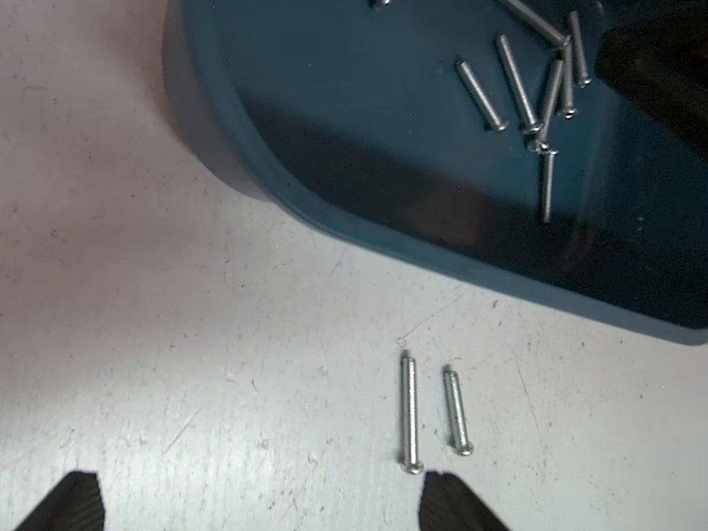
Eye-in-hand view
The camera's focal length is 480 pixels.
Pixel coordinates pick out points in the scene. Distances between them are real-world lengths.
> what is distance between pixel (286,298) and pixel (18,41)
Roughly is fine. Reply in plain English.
Estimated: 0.11 m.
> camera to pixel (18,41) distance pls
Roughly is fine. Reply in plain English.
It's 0.11 m away.
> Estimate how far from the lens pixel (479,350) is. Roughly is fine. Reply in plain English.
It's roughly 0.23 m from the lens.
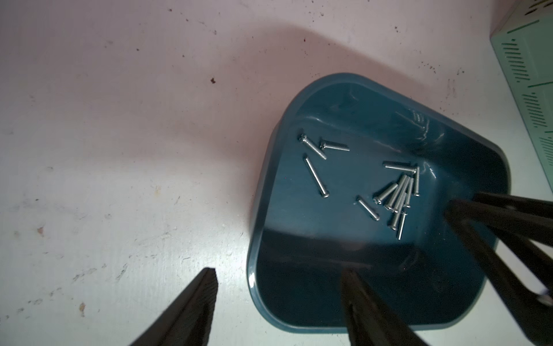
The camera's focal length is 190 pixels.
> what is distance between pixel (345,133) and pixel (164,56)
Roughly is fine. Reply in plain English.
Estimated: 0.17 m.
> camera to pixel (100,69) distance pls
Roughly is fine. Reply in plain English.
It's 0.13 m away.
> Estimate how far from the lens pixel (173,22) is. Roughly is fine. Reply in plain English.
It's roughly 0.14 m from the lens.
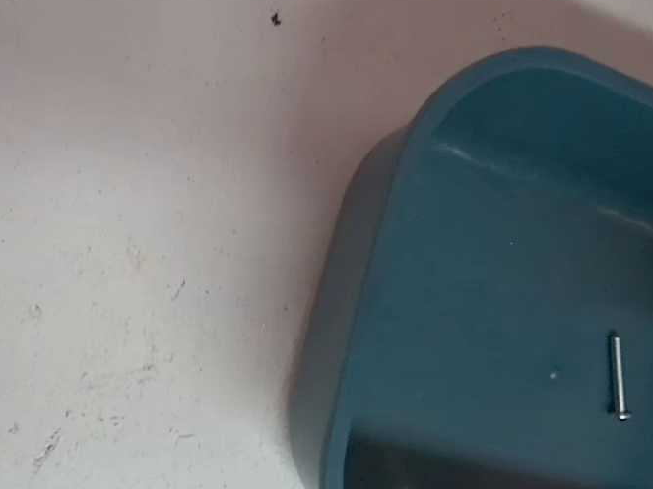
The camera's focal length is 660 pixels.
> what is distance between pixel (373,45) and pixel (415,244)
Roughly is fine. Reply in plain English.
Estimated: 0.07 m.
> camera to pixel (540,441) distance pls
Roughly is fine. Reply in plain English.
It's 0.28 m away.
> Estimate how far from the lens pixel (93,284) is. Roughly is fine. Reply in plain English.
It's roughly 0.21 m from the lens.
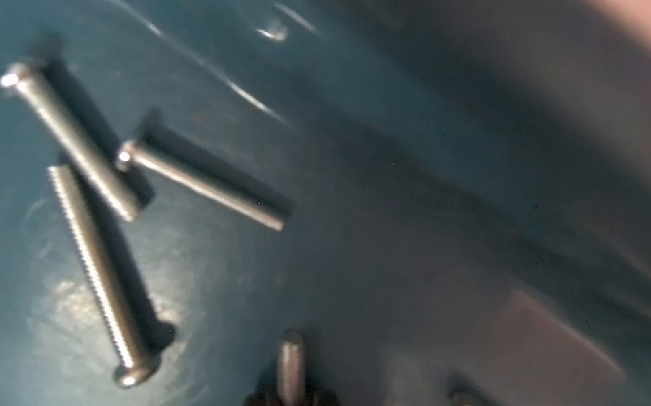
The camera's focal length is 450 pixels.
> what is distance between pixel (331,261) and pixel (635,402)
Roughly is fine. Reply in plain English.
Estimated: 0.07 m.
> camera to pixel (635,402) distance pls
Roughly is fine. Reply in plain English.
It's 0.10 m away.
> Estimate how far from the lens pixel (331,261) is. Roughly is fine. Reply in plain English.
It's roughly 0.09 m from the lens.
